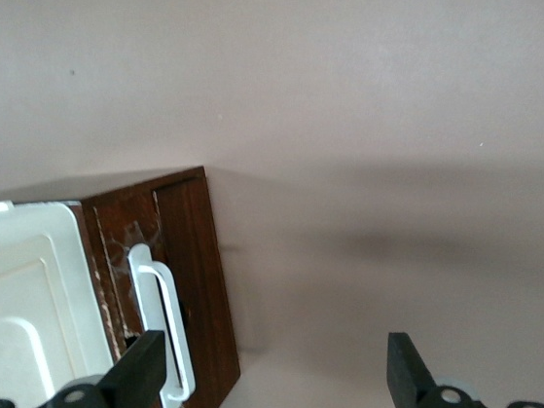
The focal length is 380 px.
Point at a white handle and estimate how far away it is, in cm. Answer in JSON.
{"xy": [148, 271], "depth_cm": 40.5}
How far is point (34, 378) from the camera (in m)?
0.317
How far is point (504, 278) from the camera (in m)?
0.452
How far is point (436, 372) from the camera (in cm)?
51.0
